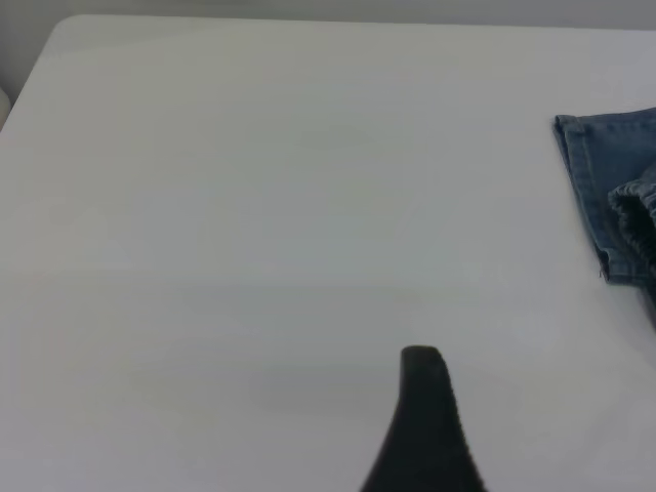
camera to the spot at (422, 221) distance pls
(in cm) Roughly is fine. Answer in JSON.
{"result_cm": 55}
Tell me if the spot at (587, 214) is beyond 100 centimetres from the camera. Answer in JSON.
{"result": false}
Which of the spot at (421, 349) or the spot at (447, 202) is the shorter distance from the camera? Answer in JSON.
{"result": "spot at (421, 349)"}
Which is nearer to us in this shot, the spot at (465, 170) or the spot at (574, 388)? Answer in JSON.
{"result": "spot at (574, 388)"}
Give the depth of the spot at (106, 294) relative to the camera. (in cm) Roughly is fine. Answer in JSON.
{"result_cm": 50}
